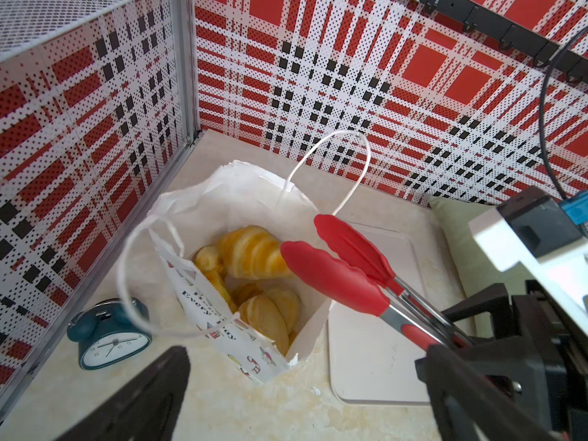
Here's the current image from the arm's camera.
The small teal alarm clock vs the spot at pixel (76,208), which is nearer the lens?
The small teal alarm clock.
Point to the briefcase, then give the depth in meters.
No briefcase in view.
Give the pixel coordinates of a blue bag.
No blue bag in view.
